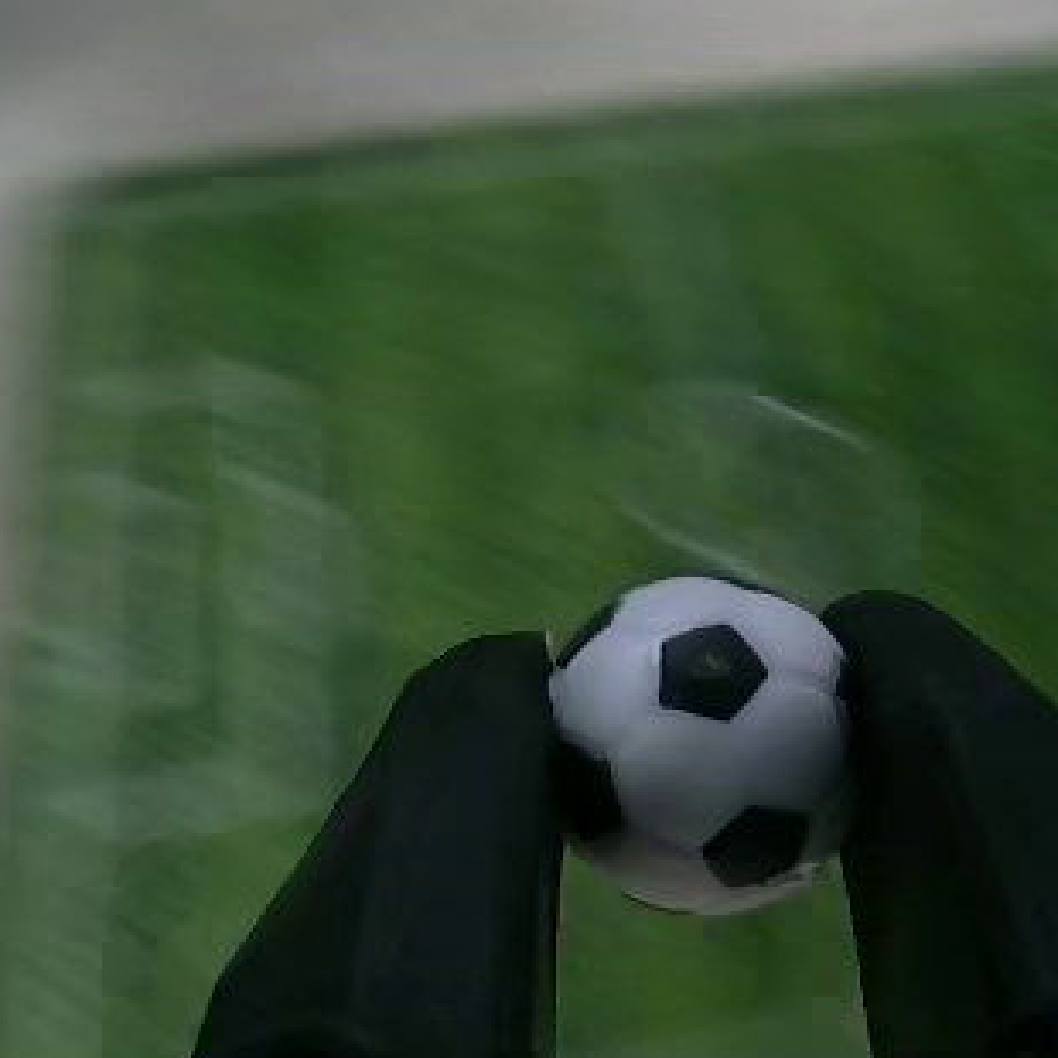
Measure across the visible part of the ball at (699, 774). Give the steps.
Physical span ≈ 2.2 cm
Edge pixels: (699, 575), (699, 912)
Span in pixels = 912 - 575 = 337 px
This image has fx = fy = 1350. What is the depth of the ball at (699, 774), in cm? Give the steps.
Distance = focal length * physical span / span in pixels = 1350 * 2.2 / 337 = 8.8 cm
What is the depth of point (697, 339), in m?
0.230
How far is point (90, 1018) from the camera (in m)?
0.161
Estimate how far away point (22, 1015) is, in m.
0.161
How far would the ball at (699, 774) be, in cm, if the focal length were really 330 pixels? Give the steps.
Distance = focal length * physical span / span in pixels = 330 * 2.2 / 337 = 2.2 cm
